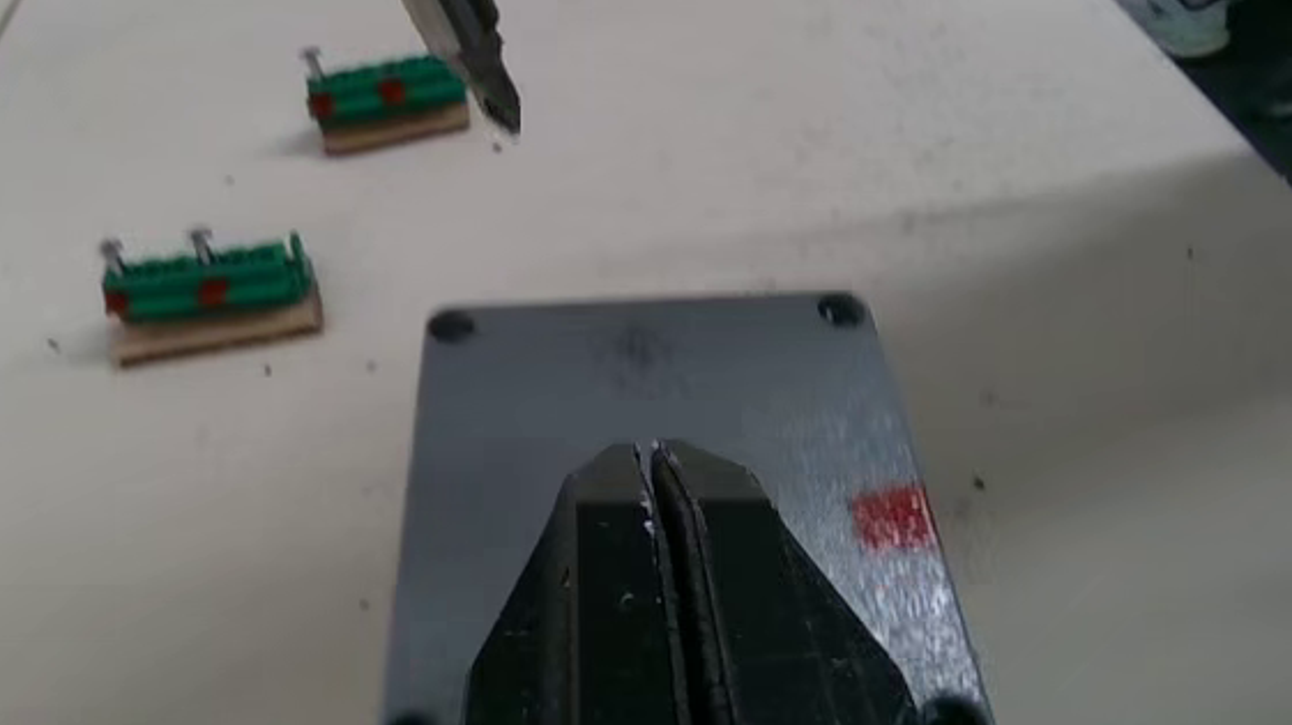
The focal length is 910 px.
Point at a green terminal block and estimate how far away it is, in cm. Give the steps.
Location: (268, 275)
Edge pixels: (102, 287), (310, 260)
Size in pixels = √((310 - 102)² + (287 - 260)²) = 210 px
Real size ≈ 4.9 cm
Depth = focal length × real size / size in pixels = 910 × 4.9 / 210 = 21.2 cm
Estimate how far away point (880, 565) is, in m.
0.119
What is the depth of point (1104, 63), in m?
0.281
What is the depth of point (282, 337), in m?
0.223
